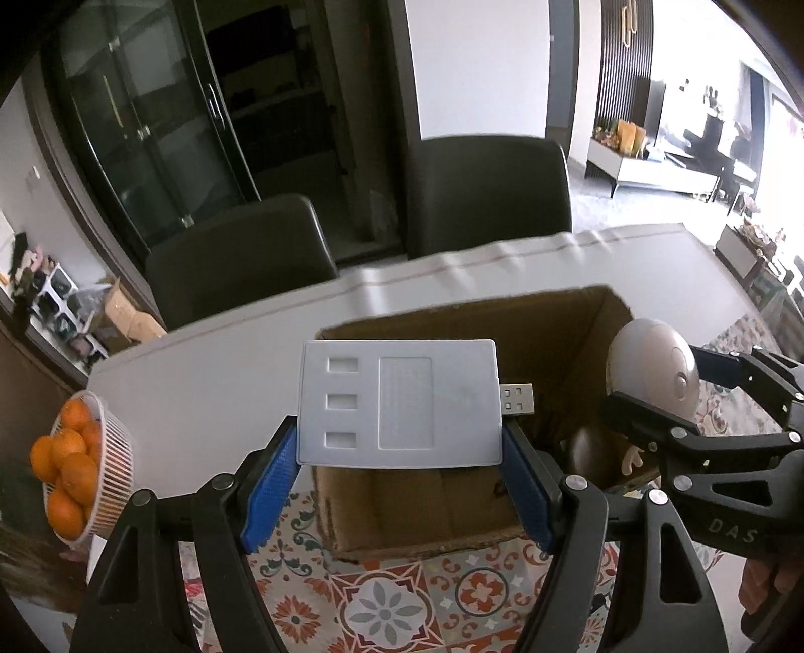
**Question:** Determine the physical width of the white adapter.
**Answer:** Probably around 4.6cm.

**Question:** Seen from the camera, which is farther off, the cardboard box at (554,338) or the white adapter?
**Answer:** The cardboard box is the farther one.

